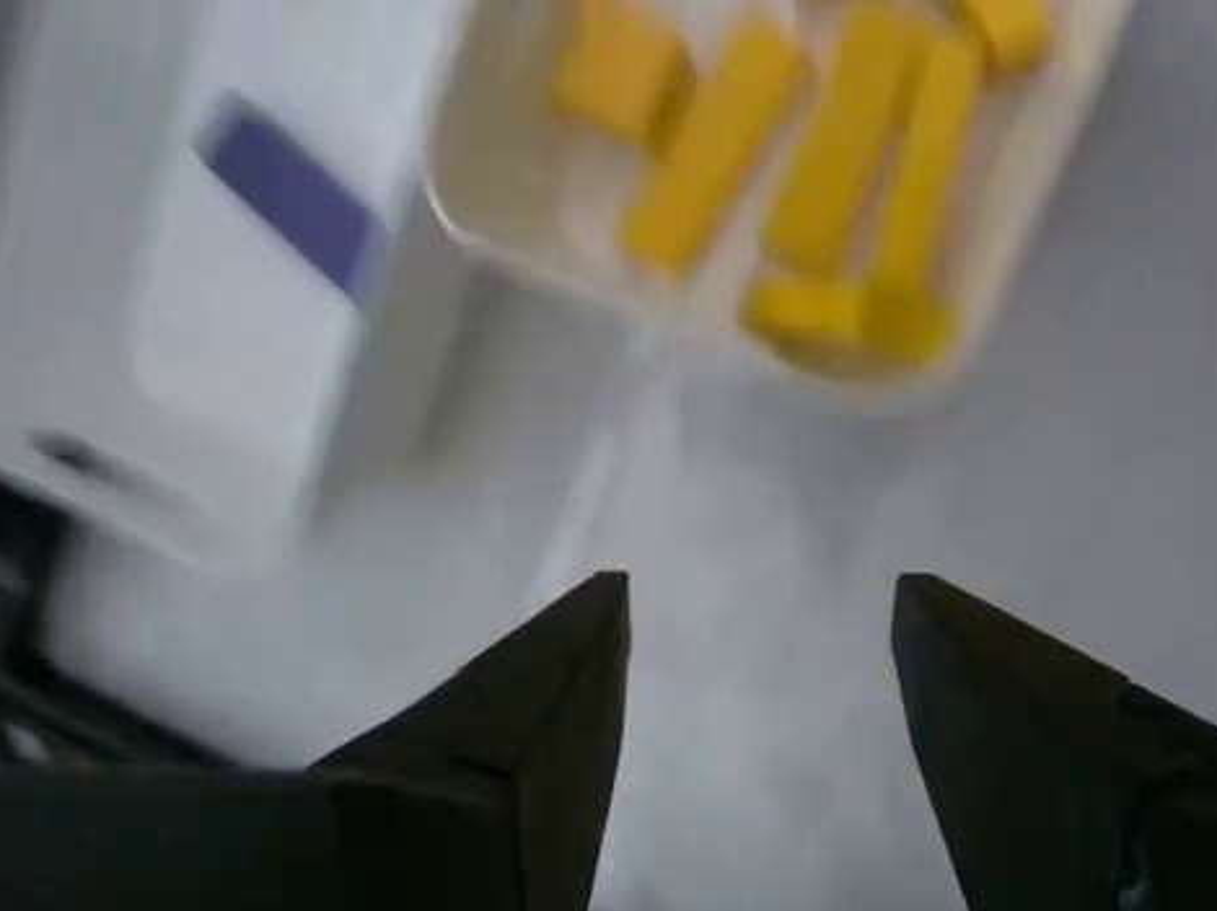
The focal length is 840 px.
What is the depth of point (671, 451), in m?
0.29
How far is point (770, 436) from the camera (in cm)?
27.9
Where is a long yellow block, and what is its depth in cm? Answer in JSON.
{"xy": [744, 94], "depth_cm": 24.6}
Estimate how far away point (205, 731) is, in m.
0.34
